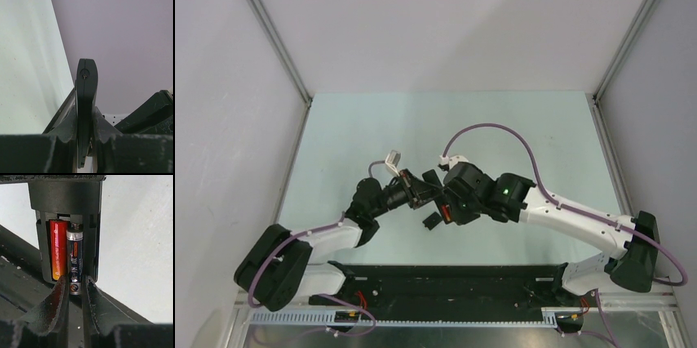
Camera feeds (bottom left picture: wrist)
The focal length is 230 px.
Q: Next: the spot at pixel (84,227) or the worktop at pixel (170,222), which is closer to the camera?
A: spot at pixel (84,227)
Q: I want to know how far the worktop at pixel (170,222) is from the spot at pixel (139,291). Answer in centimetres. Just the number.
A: 10.3
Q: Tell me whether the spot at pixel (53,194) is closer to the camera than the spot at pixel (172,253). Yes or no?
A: yes
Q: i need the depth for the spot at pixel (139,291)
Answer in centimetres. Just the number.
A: 32.6
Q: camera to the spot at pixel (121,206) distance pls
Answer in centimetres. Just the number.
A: 29.2
